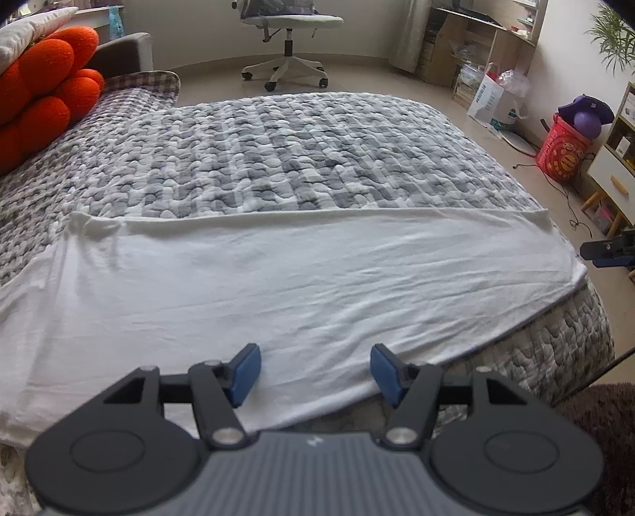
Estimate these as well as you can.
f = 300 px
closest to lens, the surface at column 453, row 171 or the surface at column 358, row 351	surface at column 358, row 351
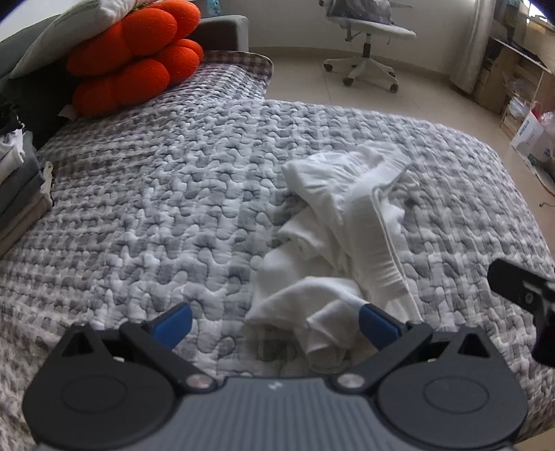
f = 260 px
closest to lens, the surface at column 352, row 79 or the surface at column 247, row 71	surface at column 247, row 71
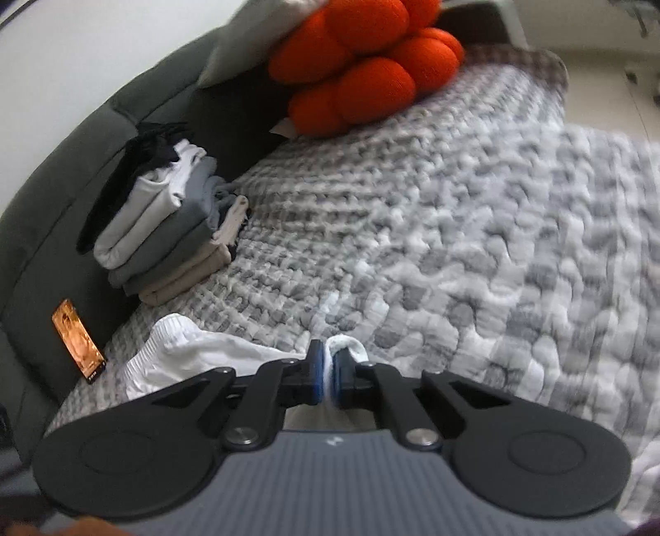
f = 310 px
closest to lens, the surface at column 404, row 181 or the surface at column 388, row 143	surface at column 404, row 181
